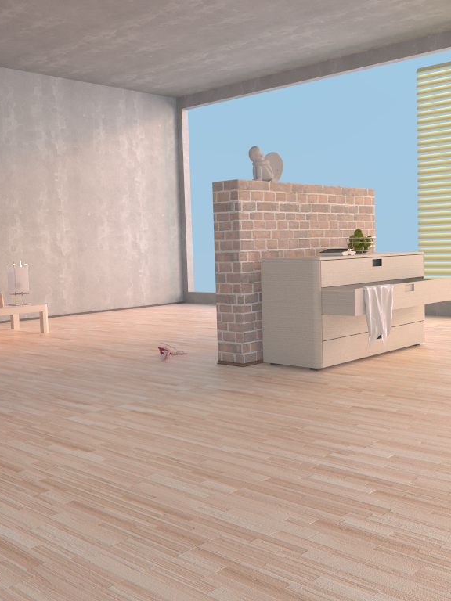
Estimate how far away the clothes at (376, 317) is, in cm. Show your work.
Opposite edges: (378, 285), (384, 345)
Real size ≈ 32.8 cm
Apparent size = √((384 − 378)² + (345 − 285)²) = 60 px
Focal length ≈ 690 px
Distance = focal length × real size / apparent size = 690 × 32.8 / 60 = 377.2 cm
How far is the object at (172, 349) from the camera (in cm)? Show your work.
Opposite edges: (160, 343), (185, 354)
Real size ≈ 17.6 cm
Apparent size = √((185 − 160)² + (354 − 343)²) = 27 px
Distance = focal length × real size / apparent size = 690 × 17.6 / 27 = 449.8 cm
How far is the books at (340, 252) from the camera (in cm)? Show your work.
Opposite edges: (319, 252), (356, 252)
Real size ≈ 21.8 cm
Apparent size = 356 − 319 = 37 px
Distance = focal length × real size / apparent size = 690 × 21.8 / 37 = 406.5 cm
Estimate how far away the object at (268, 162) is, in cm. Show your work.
Opposite edges: (256, 146), (256, 180)
Real size ≈ 20.7 cm
Apparent size = 180 − 146 = 34 px
Distance = focal length × real size / apparent size = 690 × 20.7 / 34 = 420.1 cm
